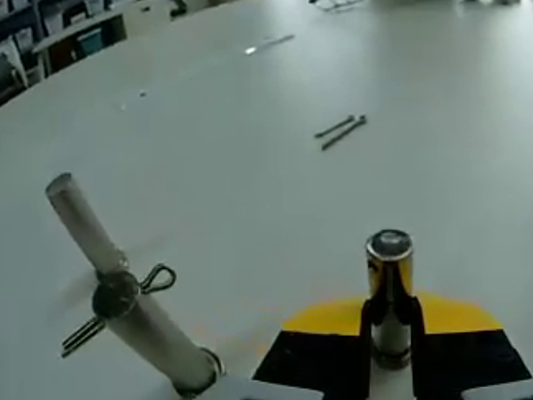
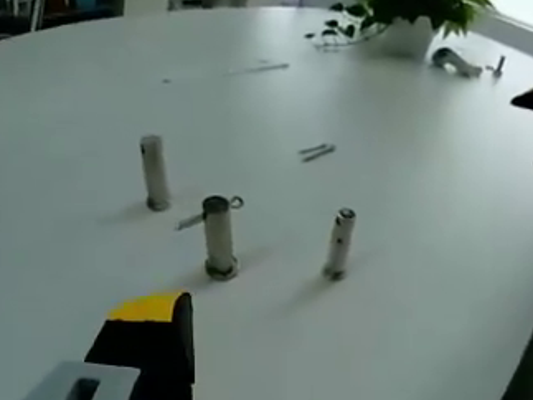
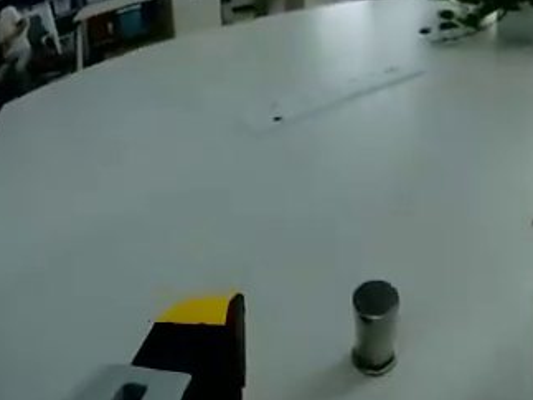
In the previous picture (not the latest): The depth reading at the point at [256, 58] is 26.7 in.
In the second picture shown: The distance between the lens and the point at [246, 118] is 18.5 in.
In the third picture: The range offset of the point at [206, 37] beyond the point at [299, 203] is 19.7 in.
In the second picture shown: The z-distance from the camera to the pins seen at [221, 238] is 9.6 in.
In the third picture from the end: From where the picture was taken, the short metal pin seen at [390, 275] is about 3.7 in away.
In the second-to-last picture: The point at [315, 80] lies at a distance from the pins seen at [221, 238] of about 18.2 in.
